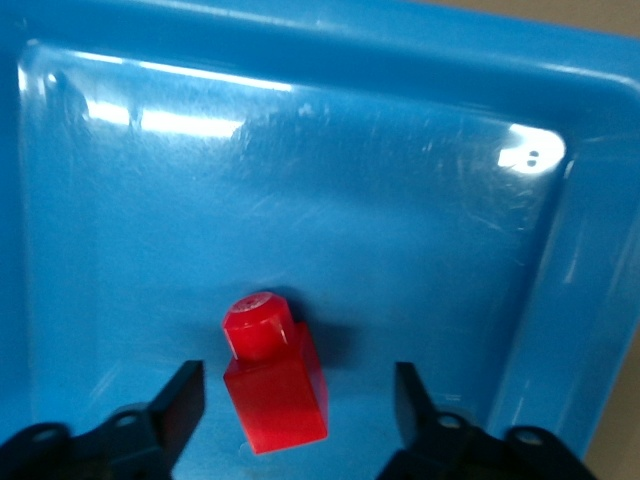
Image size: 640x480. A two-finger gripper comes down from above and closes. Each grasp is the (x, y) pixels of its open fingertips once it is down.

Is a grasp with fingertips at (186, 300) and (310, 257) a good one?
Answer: No

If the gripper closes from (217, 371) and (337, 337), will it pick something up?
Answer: Yes

